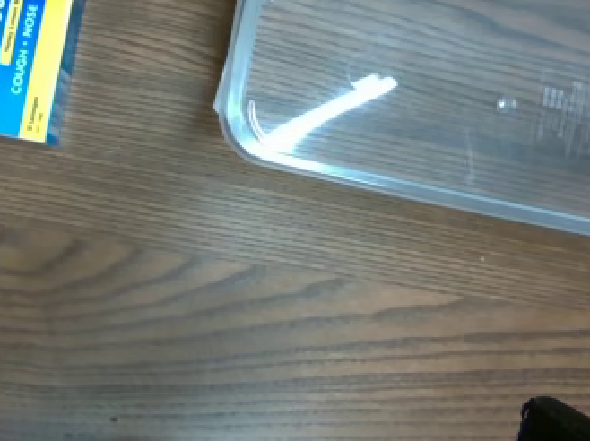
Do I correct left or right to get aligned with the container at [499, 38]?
Right
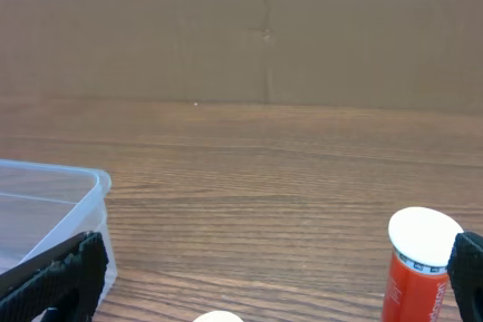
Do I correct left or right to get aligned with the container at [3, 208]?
Left
